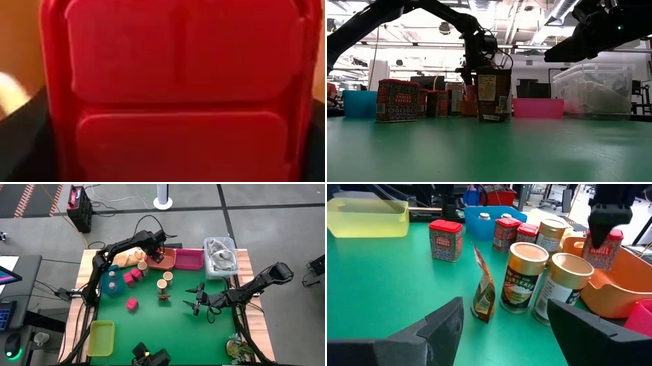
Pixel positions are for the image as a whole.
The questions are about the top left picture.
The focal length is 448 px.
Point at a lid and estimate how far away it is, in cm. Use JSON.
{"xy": [181, 39], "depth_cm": 7.1}
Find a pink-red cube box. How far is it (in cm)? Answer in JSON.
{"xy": [181, 120], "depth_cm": 7.6}
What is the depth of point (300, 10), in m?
0.07
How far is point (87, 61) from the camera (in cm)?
7.3
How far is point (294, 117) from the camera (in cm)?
7.6
